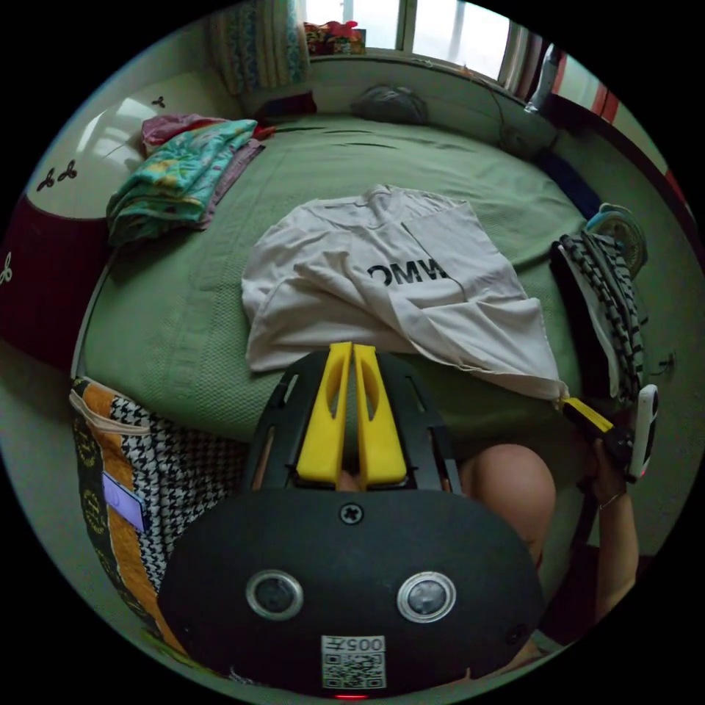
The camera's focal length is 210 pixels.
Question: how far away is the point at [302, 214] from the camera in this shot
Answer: Around 13.6 inches.

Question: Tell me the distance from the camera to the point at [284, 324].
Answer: Maybe 11.3 inches.

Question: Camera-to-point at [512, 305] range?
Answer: Around 12.3 inches.

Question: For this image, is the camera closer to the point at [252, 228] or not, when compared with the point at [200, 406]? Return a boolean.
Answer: false

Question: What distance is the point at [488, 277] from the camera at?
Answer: Approximately 12.5 inches.

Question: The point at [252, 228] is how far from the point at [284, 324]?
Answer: It comes to 10.2 inches.

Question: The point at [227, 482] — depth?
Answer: It's roughly 17.5 inches from the lens.

